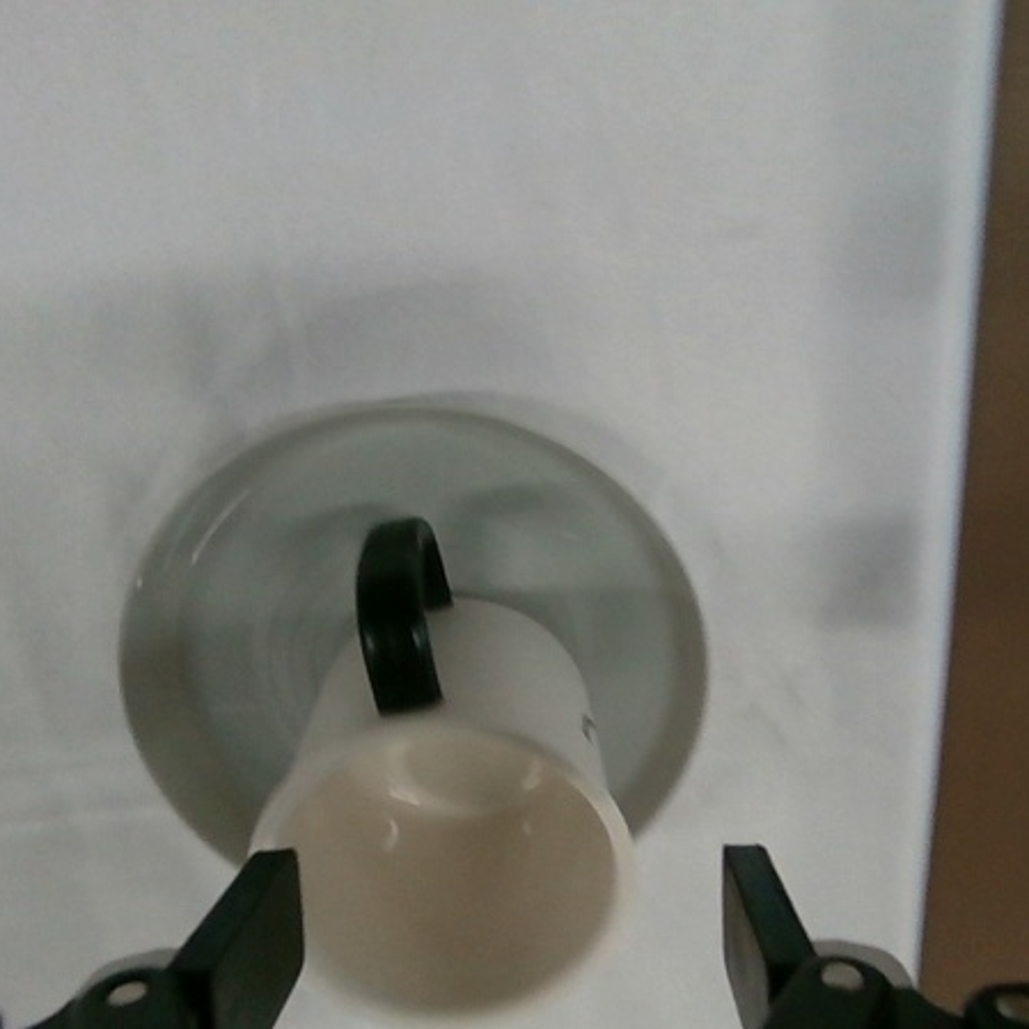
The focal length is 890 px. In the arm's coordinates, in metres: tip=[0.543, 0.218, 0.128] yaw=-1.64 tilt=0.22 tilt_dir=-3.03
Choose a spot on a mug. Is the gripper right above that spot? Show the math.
Mug: at (461, 860)
Spot straight below the gripper: (513, 702)
Offset right in the picture: about -0.019 m
Offset up in the picture: about -0.074 m
Picture right, in the arm's axes = (cos(yaw), sin(yaw)) = (cos(-1.64), sin(-1.64)) = (-0.069, -0.998)
Picture up, in the arm's axes = (-sin(yaw), cos(yaw)) = (0.998, -0.069)
Move = offset right * picture right + offset up * picture up = -0.019 * (-0.069, -0.998) + (-0.074) * (0.998, -0.069) = (-0.073, 0.024) m
Goal = tip + move = (0.543, 0.218) + (-0.073, 0.024) = (0.470, 0.242) m
Distance to move = sqrt((-0.073)^2 + 0.024^2) = 0.077 m
Lined up (within 0.02 m)? 0.077 >= 0.02, so no
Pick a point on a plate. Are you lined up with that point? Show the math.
Plate: at (200, 665)
Spot straight below the gripper: (513, 702)
Offset right in the picture: about -0.101 m
Offset up in the picture: about -0.016 m, ignoring height (the point only appears above the landing spot because of the viewpoint)
Picture right, in the arm's axes = (cos(yaw), sin(yaw)) = (cos(-1.64), sin(-1.64)) = (-0.069, -0.998)
Picture up, in the arm's axes = (-sin(yaw), cos(yaw)) = (0.998, -0.069)
Move = offset right * picture right + offset up * picture up = -0.101 * (-0.069, -0.998) + (-0.016) * (0.998, -0.069) = (-0.009, 0.102) m
Goal = tip + move = (0.543, 0.218) + (-0.009, 0.102) = (0.534, 0.320) m
Distance to move = sqrt((-0.009)^2 + 0.102^2) = 0.102 m
Lined up (within 0.02 m)? 0.102 >= 0.02, so no
